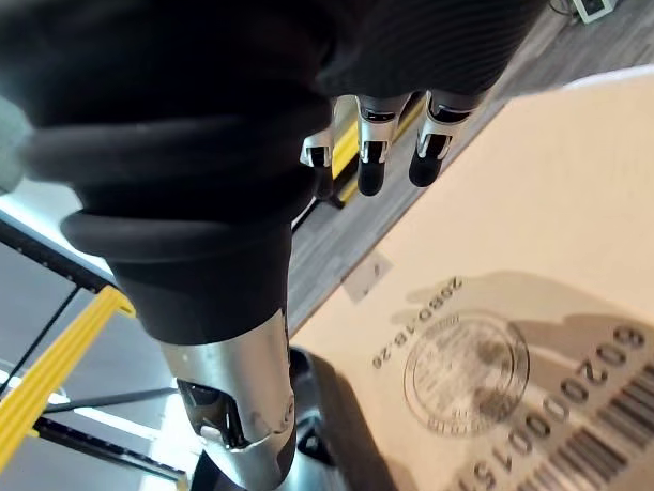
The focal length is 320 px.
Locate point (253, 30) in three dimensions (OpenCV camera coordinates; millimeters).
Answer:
(-9, -26, 41)

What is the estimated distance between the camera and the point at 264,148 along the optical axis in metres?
0.047

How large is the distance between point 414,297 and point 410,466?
0.090m

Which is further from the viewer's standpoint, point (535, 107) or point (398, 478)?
point (535, 107)

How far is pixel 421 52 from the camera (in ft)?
0.213

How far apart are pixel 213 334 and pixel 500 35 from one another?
3.10 inches

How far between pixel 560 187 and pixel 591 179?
13 mm

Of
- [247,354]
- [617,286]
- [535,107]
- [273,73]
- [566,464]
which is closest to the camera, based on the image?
[273,73]

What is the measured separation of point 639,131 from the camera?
0.153 m

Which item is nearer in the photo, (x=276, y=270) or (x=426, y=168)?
(x=276, y=270)

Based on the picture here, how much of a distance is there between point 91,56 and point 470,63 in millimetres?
67

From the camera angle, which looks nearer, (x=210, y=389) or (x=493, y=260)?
(x=210, y=389)

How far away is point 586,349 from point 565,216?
2.66 inches

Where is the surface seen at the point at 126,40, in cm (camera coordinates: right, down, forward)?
(-2.2, -2.2, 3.6)

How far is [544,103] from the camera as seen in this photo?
22.5 centimetres

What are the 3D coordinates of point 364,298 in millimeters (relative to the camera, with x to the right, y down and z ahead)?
(27, 39, 236)

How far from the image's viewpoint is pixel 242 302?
61mm

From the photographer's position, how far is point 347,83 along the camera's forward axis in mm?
71

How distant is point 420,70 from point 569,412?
0.113 m

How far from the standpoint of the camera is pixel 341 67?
0.063 meters

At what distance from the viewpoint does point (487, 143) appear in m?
0.246

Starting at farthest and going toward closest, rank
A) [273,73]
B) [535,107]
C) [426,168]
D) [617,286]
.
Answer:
[535,107] → [426,168] → [617,286] → [273,73]

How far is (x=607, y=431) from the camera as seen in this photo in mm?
93
